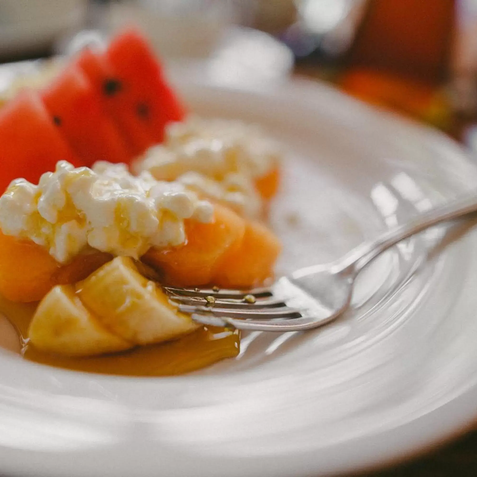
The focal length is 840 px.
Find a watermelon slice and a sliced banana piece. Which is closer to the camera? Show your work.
Watermelon slice: at (14, 149), depth ≈ 33.3 cm
Sliced banana piece: at (132, 304), depth ≈ 26.0 cm
Comparison: 26.0 < 33.3
Closer: sliced banana piece
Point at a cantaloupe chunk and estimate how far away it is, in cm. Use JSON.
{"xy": [13, 259], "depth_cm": 28.0}
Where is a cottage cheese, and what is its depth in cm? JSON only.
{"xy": [99, 210], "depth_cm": 27.4}
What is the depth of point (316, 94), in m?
0.429
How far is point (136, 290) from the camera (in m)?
0.261
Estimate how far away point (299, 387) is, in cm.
24.1
